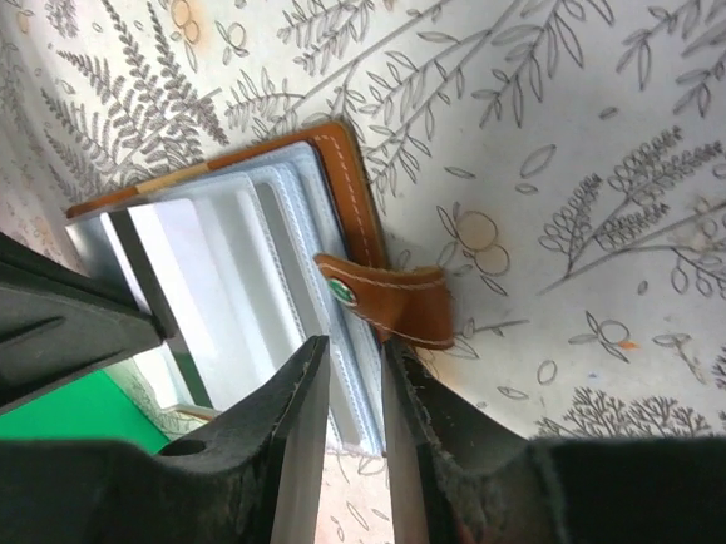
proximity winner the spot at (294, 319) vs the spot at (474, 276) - The spot at (474, 276)
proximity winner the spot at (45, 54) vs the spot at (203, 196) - The spot at (203, 196)
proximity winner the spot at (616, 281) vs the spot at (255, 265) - The spot at (616, 281)
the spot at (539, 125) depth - 10.9 cm
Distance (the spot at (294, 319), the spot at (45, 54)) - 15.7 cm
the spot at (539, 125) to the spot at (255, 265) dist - 9.3 cm
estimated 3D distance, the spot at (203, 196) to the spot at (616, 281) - 11.8 cm
